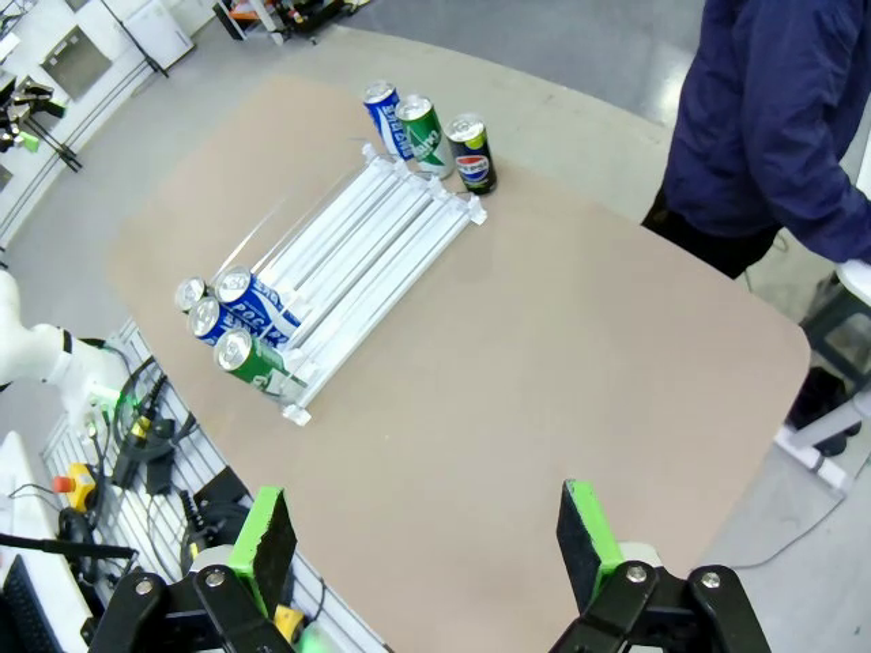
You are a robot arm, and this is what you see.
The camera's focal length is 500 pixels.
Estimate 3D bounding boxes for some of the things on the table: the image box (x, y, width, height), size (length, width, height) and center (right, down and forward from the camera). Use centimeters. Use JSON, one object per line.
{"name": "black pepsi can", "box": [445, 113, 52, 82], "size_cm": [5.5, 4.8, 11.7], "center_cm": [5.3, -22.9, 64.9]}

